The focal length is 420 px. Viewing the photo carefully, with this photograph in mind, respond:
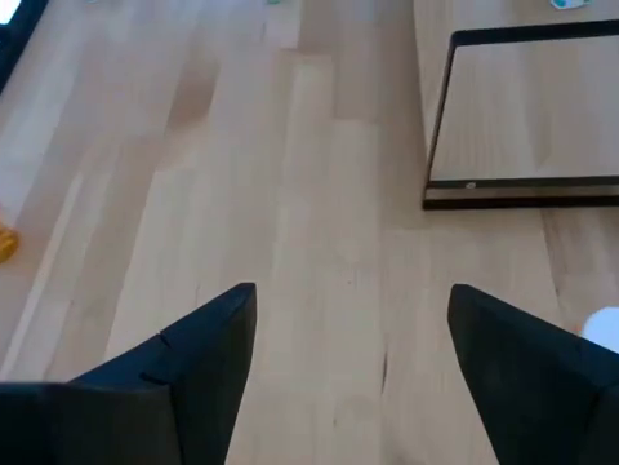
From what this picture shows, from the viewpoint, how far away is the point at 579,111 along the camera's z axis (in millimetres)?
353

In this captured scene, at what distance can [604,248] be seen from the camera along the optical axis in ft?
1.13

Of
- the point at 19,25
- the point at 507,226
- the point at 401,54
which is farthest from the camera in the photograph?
the point at 19,25

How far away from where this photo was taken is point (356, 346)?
334mm

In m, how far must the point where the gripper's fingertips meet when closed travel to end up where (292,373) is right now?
0.24

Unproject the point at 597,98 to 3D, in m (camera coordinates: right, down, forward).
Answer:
(0.250, -0.116, 0.356)

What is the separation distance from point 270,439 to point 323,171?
0.24 metres

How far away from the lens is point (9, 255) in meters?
0.42

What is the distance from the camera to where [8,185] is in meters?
0.47

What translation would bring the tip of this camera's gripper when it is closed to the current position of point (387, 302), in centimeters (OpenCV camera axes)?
(5.4, 3.9, 23.8)

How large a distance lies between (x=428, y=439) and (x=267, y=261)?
0.635 ft

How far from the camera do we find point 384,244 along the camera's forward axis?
0.37 m

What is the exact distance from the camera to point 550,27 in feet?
0.71

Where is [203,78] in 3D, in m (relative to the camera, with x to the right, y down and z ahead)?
(-0.127, -0.185, 0.502)

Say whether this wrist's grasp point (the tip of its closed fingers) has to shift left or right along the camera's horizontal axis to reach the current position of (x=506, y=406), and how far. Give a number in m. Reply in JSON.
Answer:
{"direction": "right", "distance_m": 0.027}

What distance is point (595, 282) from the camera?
332 mm

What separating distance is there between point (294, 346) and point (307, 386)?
3.3cm

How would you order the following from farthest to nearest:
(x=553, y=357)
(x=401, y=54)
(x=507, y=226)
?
(x=401, y=54)
(x=507, y=226)
(x=553, y=357)

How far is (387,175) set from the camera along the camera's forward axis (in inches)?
15.94

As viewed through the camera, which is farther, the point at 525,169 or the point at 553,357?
the point at 525,169

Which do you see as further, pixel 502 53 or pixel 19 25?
pixel 19 25

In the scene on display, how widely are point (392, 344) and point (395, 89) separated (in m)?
0.27

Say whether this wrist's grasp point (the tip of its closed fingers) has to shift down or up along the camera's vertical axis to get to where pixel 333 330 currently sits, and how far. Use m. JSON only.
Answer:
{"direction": "down", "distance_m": 0.060}

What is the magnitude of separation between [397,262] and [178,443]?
31.4cm

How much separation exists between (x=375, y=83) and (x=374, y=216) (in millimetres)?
168

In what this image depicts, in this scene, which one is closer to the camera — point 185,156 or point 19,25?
point 185,156

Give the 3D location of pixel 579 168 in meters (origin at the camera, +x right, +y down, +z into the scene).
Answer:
(0.215, -0.051, 0.328)
